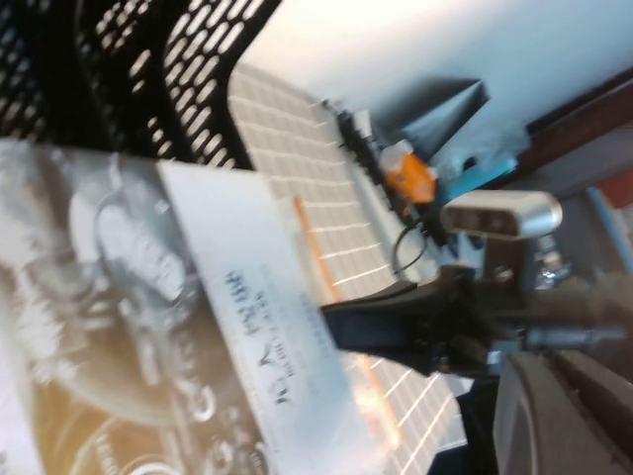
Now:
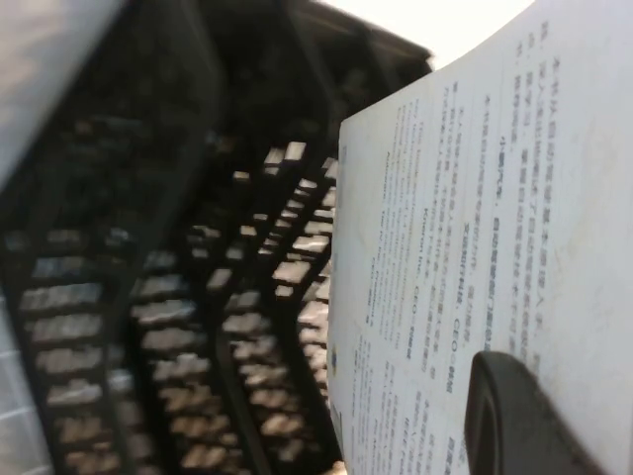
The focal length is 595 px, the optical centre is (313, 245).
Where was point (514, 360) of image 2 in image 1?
on the gripper
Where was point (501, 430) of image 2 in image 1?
on the gripper
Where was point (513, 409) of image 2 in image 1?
on the gripper
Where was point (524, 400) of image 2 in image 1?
on the gripper
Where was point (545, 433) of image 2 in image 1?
on the gripper
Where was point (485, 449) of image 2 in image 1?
on the gripper
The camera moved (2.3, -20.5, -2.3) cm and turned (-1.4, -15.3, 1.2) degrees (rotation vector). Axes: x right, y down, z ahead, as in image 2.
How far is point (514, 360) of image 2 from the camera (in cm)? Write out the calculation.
Same point in image 1: it moves with the camera, so can't triangulate
Depth by eye: about 10.6 cm
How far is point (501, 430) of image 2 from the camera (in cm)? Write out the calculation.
Same point in image 1: it moves with the camera, so can't triangulate
Depth by eye: about 8.3 cm
